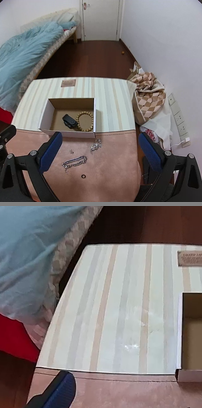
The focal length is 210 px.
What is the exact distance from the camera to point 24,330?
0.540m

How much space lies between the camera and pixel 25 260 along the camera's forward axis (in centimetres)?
42.7

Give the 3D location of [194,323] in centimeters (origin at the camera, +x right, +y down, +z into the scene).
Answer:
(15.8, 2.8, 33.3)

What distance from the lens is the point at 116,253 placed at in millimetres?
490

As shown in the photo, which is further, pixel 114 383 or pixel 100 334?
pixel 100 334

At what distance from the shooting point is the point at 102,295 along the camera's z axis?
42.7 cm

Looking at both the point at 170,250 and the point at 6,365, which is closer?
the point at 170,250

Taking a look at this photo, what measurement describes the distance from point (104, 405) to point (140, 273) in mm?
268

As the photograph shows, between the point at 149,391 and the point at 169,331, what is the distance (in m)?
0.110

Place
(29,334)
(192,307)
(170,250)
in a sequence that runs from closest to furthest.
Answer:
1. (192,307)
2. (170,250)
3. (29,334)

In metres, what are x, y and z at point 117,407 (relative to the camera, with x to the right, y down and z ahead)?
(0.018, 0.153, 0.296)

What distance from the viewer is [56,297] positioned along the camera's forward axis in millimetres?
537

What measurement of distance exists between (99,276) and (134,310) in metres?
0.124

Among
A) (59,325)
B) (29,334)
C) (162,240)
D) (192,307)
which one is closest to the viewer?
(192,307)

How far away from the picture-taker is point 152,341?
1.121 feet

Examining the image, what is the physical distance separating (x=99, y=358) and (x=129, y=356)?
0.050 metres

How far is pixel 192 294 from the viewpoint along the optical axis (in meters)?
0.295

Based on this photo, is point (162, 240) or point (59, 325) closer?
point (59, 325)

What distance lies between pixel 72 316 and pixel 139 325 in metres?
0.135

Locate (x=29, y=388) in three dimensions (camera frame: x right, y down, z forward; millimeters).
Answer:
(-340, 351, 860)

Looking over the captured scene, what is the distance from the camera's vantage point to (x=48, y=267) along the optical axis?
0.498m

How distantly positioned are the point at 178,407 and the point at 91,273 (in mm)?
329

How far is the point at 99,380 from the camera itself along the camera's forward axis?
1.083ft
